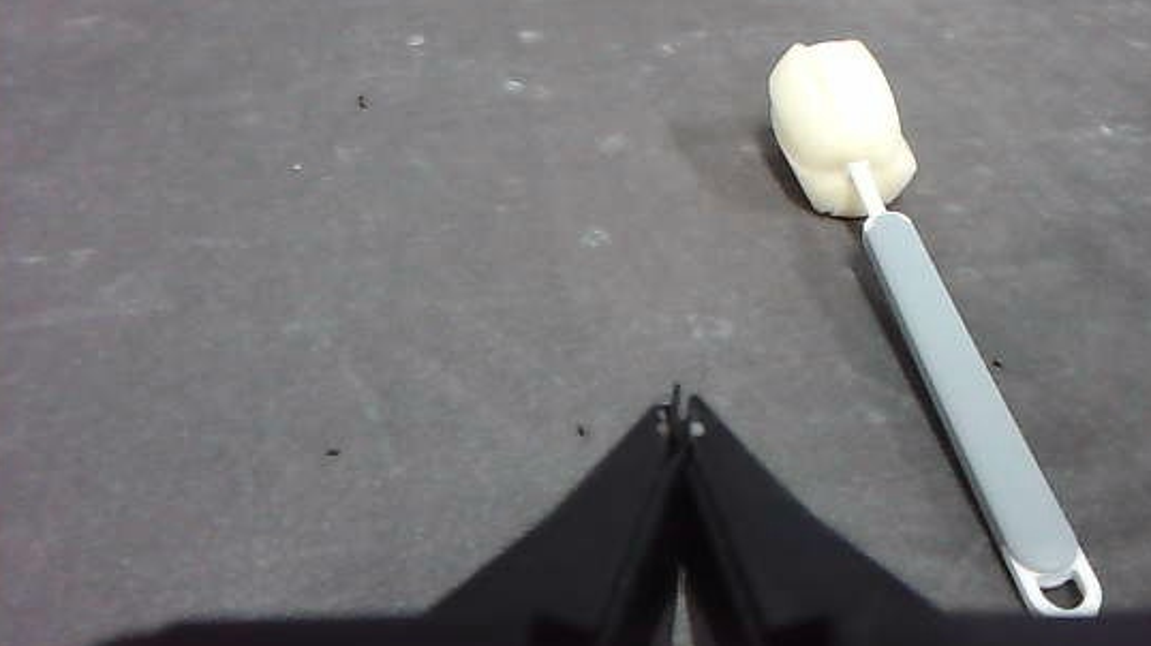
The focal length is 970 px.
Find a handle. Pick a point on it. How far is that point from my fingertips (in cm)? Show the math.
Where the fingertips would meet: pixel (679, 428), depth ≈ 13.3 cm
Handle: pixel (1036, 540), depth ≈ 25.7 cm
Forward = object depth − fingertip depth = 25.7 − 13.3 = 12.4 cm
Right of the fingertips ≈ 9.4 cm
Down from the fingertips ≈ 5.4 cm
Total distance = √(forward² + right² + down²) = √(12.4² + 9.4² + 5.4²) = 16.5 cm
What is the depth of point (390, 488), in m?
0.27
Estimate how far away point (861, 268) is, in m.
0.39
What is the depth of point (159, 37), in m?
0.54
